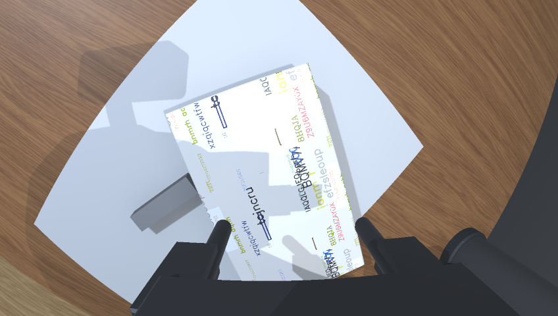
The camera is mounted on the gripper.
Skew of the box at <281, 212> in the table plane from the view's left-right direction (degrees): 71°
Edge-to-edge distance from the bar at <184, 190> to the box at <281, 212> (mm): 7 millimetres
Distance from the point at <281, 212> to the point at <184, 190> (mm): 90 millimetres
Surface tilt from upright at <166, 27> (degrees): 88°
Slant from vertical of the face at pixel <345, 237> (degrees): 90°
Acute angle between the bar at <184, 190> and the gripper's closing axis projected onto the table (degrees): 32°
